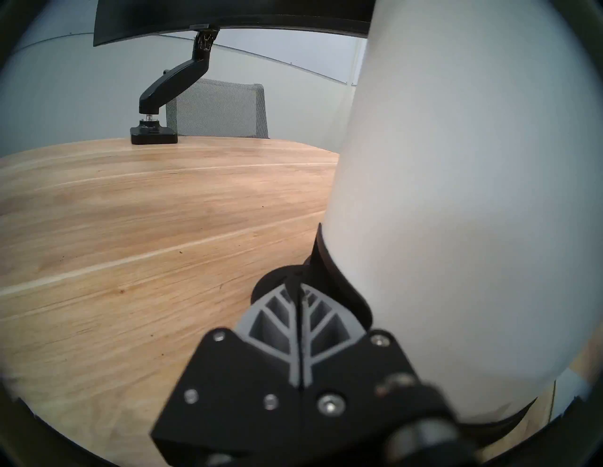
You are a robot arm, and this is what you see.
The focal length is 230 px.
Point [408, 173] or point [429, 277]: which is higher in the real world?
point [408, 173]
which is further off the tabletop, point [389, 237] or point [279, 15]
point [279, 15]
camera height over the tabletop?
~10.8 cm
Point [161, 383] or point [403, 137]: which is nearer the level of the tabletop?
point [161, 383]
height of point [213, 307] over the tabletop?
~0.0 cm
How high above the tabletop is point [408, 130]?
~10.8 cm
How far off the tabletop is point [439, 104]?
~11.7 cm
